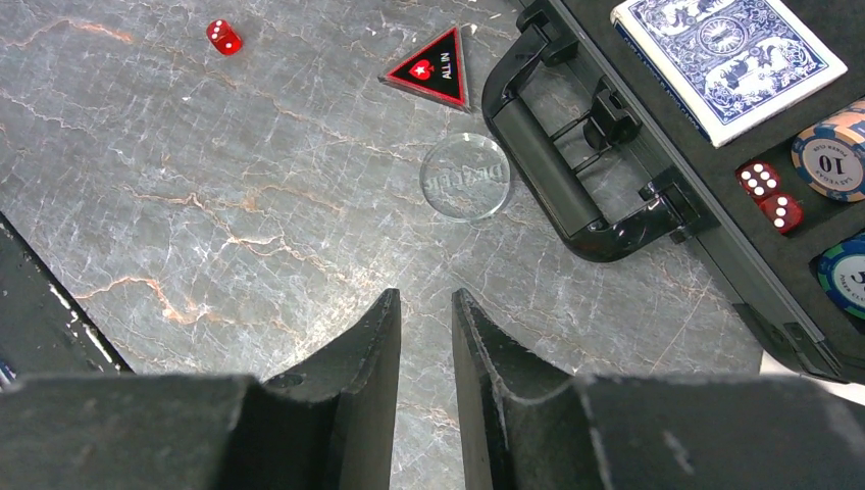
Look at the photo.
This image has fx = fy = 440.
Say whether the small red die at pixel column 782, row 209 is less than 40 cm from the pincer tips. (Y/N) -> Y
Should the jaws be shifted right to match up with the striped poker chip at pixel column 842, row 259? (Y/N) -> Y
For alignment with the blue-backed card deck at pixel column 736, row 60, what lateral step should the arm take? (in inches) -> 5.9 in right
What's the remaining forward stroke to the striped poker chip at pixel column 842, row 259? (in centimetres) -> 4.0 cm
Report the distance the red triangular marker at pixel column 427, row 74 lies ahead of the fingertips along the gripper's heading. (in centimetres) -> 19.6 cm
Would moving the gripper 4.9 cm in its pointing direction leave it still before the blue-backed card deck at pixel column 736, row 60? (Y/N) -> Y
